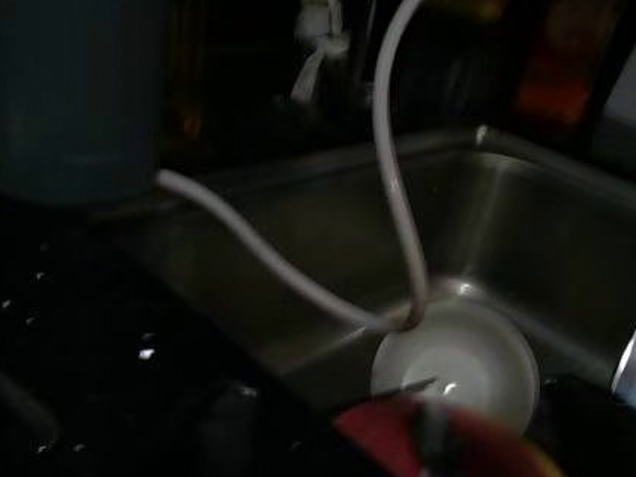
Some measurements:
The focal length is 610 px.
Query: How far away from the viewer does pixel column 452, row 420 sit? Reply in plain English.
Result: Approximately 48.4 centimetres.
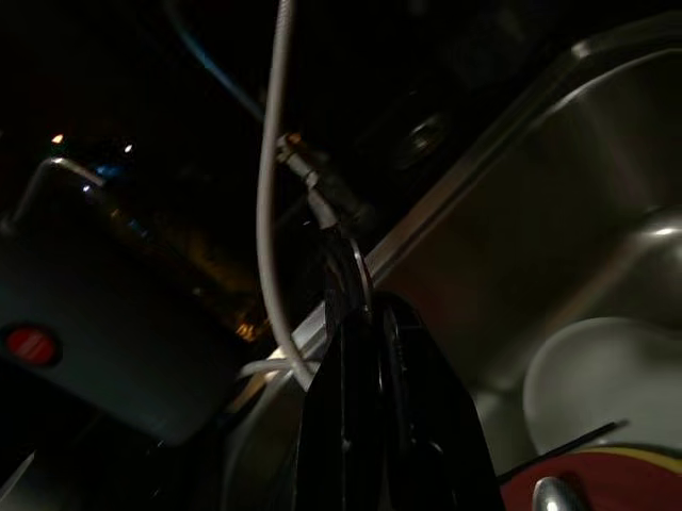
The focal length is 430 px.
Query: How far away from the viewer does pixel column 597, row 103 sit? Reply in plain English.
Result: Approximately 35.7 centimetres.
